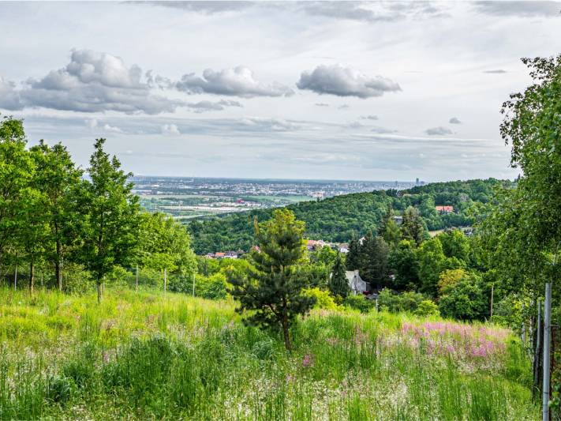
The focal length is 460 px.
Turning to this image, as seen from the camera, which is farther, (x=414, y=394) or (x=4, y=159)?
(x=4, y=159)

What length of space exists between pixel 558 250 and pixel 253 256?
6.48 metres

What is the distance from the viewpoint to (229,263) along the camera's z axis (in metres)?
54.1

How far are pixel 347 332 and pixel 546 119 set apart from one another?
332 inches

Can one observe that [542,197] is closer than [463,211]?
Yes

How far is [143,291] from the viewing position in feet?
71.6

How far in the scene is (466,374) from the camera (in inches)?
376

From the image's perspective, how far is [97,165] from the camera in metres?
15.9

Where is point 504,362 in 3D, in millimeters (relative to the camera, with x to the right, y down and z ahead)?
(5253, 3552, 10686)

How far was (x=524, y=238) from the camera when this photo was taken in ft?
23.4

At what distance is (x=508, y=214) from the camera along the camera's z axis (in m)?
7.29

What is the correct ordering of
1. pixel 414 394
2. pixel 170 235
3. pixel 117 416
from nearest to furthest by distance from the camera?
pixel 117 416 < pixel 414 394 < pixel 170 235

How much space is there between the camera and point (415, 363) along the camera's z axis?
963 cm

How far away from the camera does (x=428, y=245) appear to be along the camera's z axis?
193 ft

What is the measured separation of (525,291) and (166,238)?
798 inches

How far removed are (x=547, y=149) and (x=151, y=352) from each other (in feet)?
24.6

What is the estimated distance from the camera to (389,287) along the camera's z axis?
224 ft

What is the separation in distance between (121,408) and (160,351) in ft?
8.49

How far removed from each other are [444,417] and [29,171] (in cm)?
1551

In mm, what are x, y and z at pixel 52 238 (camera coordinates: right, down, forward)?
(-7598, 922, 15310)

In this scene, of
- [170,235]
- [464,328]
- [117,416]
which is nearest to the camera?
[117,416]

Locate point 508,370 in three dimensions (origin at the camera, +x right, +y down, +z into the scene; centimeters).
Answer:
(511, 357, 1021)

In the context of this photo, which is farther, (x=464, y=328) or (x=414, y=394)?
(x=464, y=328)
